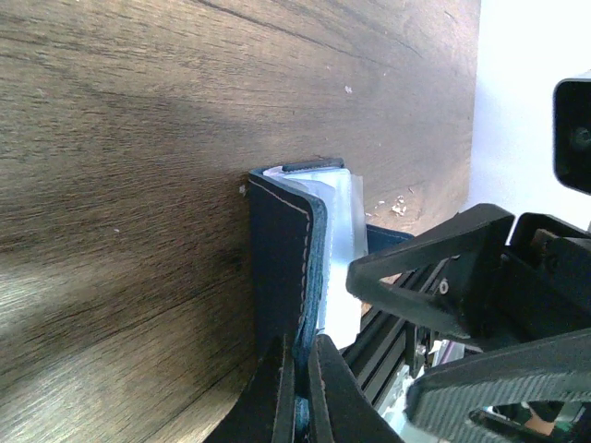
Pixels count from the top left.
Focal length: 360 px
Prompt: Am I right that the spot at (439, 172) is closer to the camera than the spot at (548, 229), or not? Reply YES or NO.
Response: NO

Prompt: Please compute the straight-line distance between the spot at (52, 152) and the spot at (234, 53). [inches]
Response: About 2.9 inches

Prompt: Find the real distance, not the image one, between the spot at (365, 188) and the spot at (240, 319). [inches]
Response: About 5.3 inches

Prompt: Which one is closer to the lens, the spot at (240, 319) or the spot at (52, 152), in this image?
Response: The spot at (52, 152)

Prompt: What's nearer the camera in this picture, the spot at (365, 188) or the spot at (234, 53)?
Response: The spot at (234, 53)

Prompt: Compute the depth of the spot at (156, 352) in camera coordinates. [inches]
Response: About 4.6 inches

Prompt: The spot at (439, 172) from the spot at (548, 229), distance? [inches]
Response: About 10.8 inches

